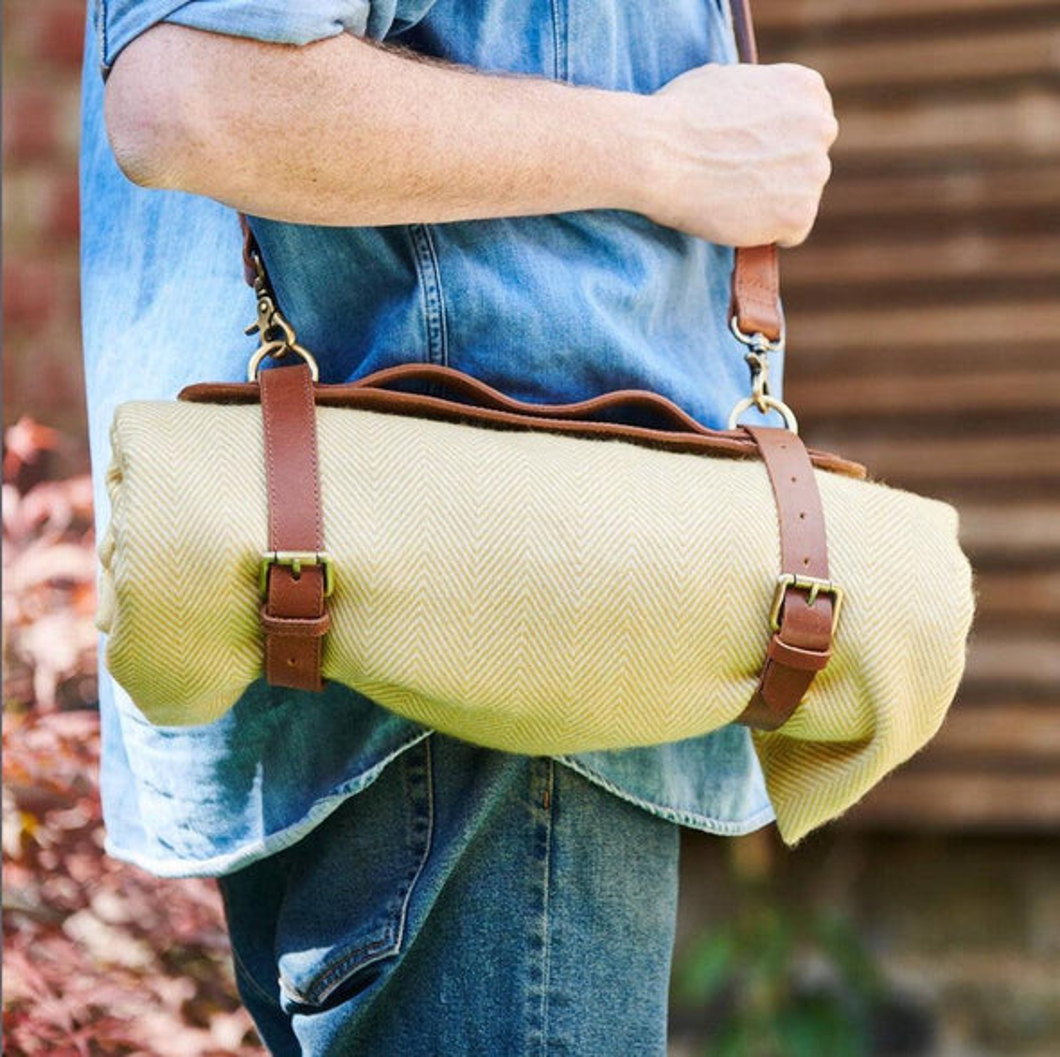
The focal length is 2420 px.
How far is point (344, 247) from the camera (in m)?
1.199
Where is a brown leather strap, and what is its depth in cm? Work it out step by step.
Position in the image: (520, 412)
Endpoints: (191, 385), (865, 471)
Apparent size = sqrt((865 - 191)^2 + (471 - 385)^2) = 679 px
Physical size ≈ 32.8 cm
Distance from the camera = focal length * physical size / apparent size = 2420 * 32.8 / 679 = 116.9 cm
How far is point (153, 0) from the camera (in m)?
1.097
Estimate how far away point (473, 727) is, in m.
1.144
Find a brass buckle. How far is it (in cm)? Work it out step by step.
Position in the image: (812, 599)
Endpoints: (773, 597), (843, 594)
Apparent size = sqrt((843 - 773)^2 + (597 - 594)^2) = 70 px
Physical size ≈ 3.3 cm
Distance from the camera = focal length * physical size / apparent size = 2420 * 3.3 / 70 = 114.1 cm
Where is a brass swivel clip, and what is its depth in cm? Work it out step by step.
Position in the image: (272, 328)
Endpoints: (252, 256), (313, 380)
Apparent size = sqrt((313 - 252)^2 + (380 - 256)^2) = 138 px
Physical size ≈ 6.8 cm
Distance from the camera = focal length * physical size / apparent size = 2420 * 6.8 / 138 = 119.2 cm
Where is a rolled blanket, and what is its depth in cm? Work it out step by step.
Position in the image: (530, 590)
Endpoints: (114, 532), (962, 648)
Apparent size = sqrt((962 - 114)^2 + (648 - 532)^2) = 856 px
Physical size ≈ 39.9 cm
Distance from the camera = focal length * physical size / apparent size = 2420 * 39.9 / 856 = 112.8 cm
